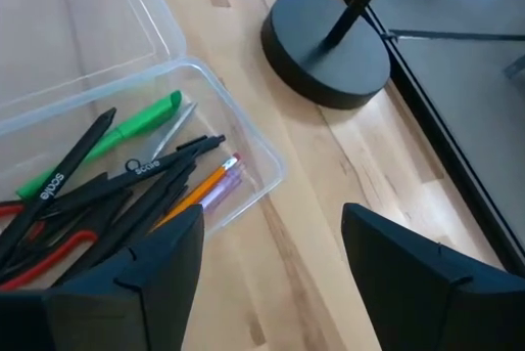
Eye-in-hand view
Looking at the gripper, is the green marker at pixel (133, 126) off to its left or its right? left
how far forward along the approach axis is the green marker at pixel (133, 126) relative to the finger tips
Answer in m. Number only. 0.146
